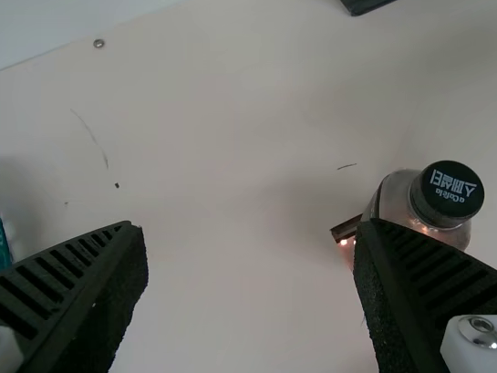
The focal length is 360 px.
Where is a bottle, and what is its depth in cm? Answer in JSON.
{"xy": [435, 201], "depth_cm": 21.2}
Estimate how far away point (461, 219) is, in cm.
21.0
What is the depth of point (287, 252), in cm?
36.6
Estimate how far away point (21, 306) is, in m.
0.077
